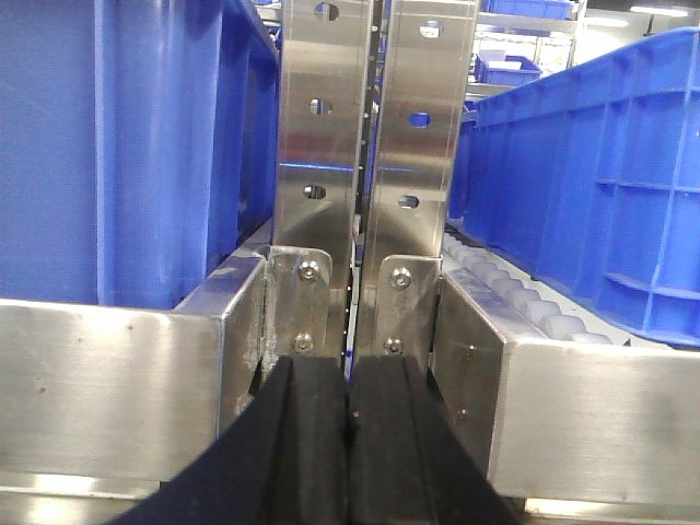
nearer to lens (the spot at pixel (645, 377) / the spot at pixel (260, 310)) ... The spot at pixel (645, 377).
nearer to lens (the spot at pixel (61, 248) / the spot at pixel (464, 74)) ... The spot at pixel (61, 248).
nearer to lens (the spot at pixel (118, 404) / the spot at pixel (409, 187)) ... The spot at pixel (118, 404).
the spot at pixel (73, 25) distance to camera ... 224 millimeters.
